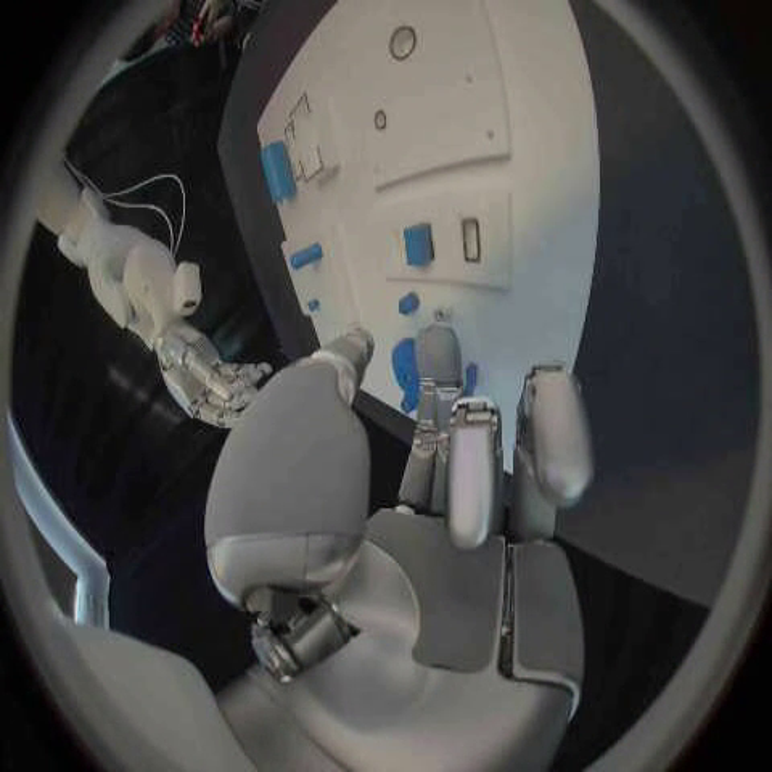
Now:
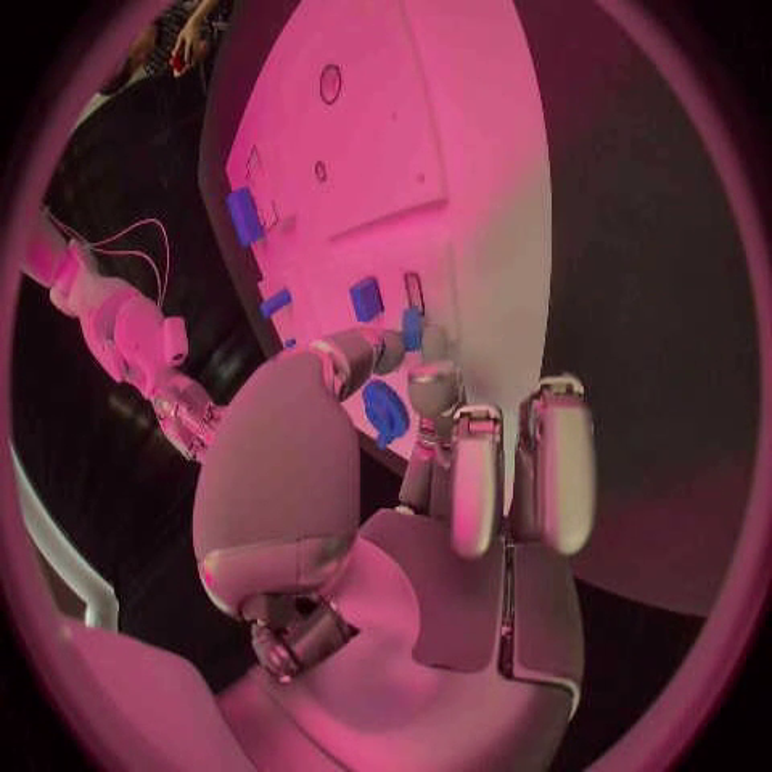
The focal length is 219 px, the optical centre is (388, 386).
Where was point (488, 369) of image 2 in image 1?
[534, 321]
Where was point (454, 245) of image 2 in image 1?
[513, 198]
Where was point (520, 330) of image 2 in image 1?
[568, 282]
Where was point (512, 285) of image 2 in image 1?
[563, 239]
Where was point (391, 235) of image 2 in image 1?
[451, 184]
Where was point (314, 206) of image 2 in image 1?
[367, 154]
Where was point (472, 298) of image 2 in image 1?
[526, 249]
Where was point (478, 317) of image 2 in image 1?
[530, 268]
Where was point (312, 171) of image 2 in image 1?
[371, 119]
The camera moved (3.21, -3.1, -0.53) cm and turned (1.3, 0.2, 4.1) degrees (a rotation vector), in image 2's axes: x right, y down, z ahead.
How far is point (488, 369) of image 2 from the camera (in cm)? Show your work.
Match in image 1: (534, 321)
Lens distortion: too large to triangulate
Depth ~ 13.6 cm
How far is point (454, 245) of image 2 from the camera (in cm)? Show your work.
Match in image 1: (513, 198)
Lens distortion: too large to triangulate
Depth ~ 10.8 cm
